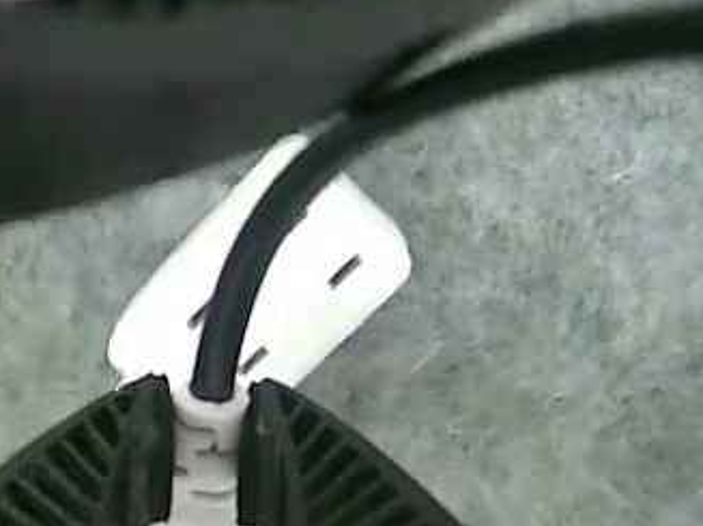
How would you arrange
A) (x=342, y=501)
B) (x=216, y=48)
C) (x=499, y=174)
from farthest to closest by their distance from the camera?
(x=499, y=174)
(x=342, y=501)
(x=216, y=48)

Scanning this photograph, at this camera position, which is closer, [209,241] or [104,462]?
[104,462]

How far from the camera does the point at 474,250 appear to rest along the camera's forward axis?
190 mm

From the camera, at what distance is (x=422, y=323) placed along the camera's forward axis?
0.190 m

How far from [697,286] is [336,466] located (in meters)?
0.112

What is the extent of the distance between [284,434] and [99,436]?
0.022 meters

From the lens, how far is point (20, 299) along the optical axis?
0.579 ft

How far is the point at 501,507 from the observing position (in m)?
0.198

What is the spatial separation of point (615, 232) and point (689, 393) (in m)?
0.037

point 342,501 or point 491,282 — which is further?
point 491,282

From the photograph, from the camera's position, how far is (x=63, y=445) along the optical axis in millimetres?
110

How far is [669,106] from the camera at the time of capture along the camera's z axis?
19.2 cm

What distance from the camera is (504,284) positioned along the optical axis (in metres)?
0.192

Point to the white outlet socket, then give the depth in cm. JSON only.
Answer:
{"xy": [310, 265], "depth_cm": 16.0}

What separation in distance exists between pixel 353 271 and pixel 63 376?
0.200ft

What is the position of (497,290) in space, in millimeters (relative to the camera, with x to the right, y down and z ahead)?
(28, 5, 192)

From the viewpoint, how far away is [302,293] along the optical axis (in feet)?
0.530

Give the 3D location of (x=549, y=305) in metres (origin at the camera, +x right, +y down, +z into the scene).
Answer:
(0.039, 0.008, 0.194)

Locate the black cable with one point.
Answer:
(600, 39)
